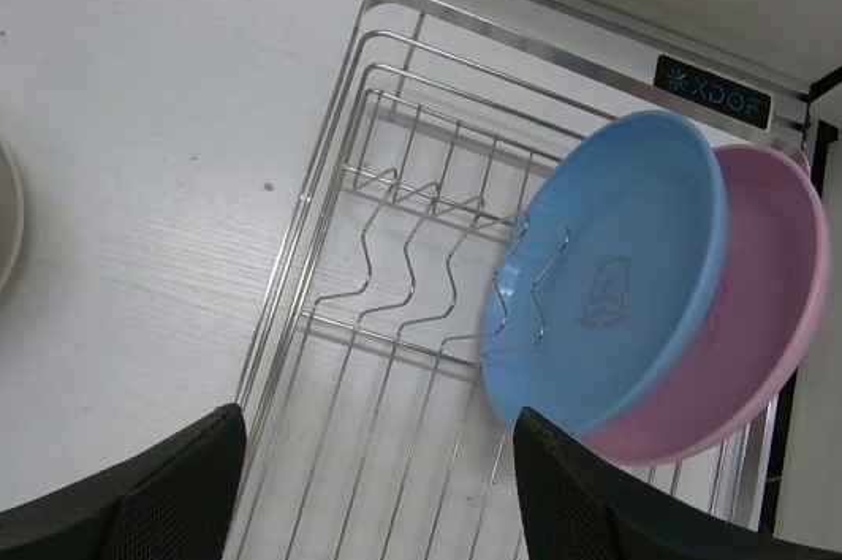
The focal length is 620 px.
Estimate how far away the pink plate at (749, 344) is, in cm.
31.0
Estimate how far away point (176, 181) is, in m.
0.431
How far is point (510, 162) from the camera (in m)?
0.476
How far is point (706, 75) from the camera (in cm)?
51.9
